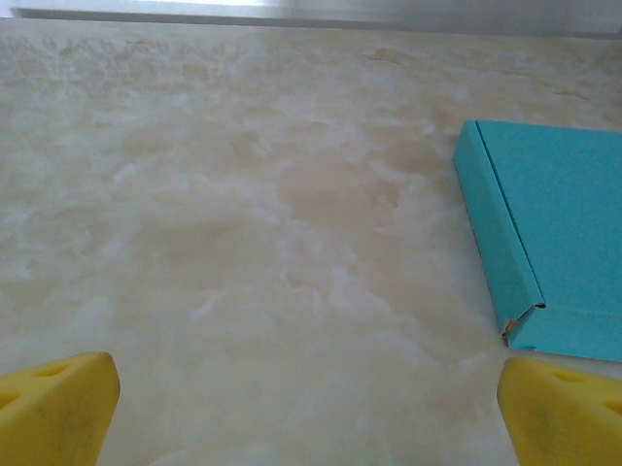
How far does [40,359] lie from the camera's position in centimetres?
15.0

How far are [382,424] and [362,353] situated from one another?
0.093 feet

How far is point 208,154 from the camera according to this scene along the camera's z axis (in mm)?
238

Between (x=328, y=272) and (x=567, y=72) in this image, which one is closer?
(x=328, y=272)

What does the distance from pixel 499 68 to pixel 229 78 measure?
238mm

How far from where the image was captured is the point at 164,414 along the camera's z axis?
0.14 m

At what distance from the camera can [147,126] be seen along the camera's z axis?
10.00 inches

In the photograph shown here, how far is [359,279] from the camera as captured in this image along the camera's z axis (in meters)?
0.18

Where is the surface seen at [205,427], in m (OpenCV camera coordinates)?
(-0.036, 0.070, 0.138)

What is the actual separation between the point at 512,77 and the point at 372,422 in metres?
0.32

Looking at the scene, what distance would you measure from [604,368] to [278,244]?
15.5 cm

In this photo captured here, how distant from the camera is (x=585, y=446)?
2.63 inches

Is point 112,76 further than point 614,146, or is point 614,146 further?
point 112,76

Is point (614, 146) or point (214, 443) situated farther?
point (614, 146)

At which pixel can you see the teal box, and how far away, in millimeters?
[566, 243], 166 millimeters

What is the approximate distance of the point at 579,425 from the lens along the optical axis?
6.8 centimetres

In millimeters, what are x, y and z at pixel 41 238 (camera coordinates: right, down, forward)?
(-132, 1, 189)

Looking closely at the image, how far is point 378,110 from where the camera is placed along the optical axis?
0.28 m
